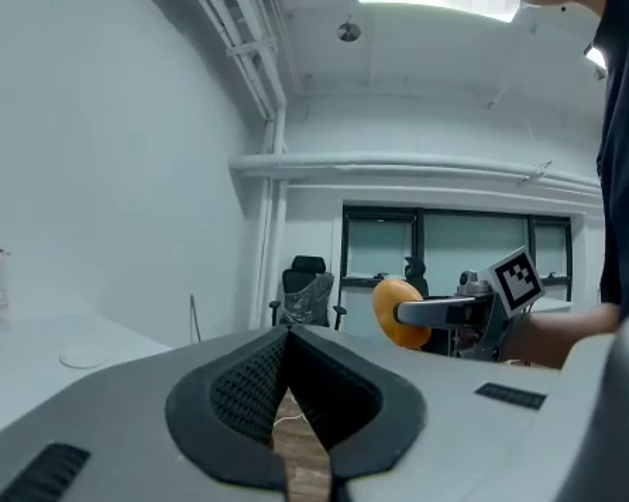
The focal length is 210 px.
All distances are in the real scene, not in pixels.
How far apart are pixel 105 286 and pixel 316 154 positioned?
6.334ft

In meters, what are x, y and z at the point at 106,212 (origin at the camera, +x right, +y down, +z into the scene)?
(-1.103, -0.174, 0.810)

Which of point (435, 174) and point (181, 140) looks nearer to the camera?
point (181, 140)

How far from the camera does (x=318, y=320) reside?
7.246 ft

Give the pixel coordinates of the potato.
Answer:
(388, 302)

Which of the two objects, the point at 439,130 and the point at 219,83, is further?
the point at 439,130

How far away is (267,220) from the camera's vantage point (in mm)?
2262

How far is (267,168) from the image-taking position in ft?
6.551

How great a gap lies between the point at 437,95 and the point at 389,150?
46.09 inches

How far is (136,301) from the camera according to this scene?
106.6 centimetres

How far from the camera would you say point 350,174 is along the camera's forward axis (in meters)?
1.995

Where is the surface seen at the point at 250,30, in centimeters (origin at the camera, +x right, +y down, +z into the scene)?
(-45.9, -173.2, 109.5)

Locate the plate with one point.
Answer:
[83,357]

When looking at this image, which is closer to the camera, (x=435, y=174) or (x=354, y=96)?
(x=435, y=174)

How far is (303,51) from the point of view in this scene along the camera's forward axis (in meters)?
1.824

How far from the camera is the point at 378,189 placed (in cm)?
242.0

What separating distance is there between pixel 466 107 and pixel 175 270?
146.31 inches

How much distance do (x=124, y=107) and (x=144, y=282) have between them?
109.9cm

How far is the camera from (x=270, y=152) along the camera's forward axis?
7.256 feet
